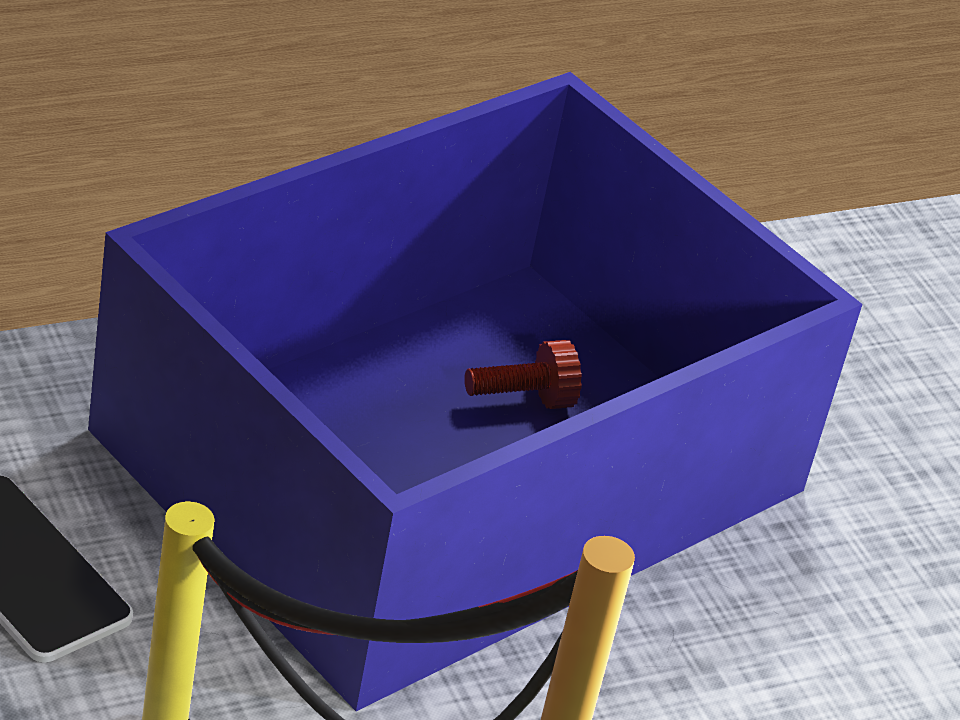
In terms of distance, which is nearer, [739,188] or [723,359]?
[723,359]

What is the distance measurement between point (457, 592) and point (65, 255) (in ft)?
4.859

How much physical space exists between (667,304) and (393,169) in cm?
22.5

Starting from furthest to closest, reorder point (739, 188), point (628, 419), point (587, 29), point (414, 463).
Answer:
point (587, 29)
point (739, 188)
point (414, 463)
point (628, 419)

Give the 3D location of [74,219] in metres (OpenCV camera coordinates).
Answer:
(-0.462, -0.160, 3.148)

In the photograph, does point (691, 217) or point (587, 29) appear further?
point (587, 29)

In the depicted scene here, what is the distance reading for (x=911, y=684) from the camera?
1810mm

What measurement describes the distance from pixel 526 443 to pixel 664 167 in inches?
12.99

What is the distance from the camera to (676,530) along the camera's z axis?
6.071ft

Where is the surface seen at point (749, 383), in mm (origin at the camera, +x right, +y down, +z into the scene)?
(175, 15, 1796)

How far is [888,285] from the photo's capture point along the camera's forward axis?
214.2 cm

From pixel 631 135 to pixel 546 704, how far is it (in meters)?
0.754

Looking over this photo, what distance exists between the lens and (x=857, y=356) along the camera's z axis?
2.068 metres

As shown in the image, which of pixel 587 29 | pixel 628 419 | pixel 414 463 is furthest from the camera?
pixel 587 29

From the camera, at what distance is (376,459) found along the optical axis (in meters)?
1.891

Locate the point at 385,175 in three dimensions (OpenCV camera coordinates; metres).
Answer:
(-0.065, -0.127, 1.901)

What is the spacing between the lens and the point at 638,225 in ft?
6.460

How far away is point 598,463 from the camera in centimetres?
172.9

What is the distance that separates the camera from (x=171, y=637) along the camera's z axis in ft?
5.044

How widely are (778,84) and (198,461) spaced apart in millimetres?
1961

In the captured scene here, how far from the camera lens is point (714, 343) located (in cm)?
194.6

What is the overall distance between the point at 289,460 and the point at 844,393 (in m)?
0.523

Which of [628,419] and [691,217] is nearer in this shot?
[628,419]
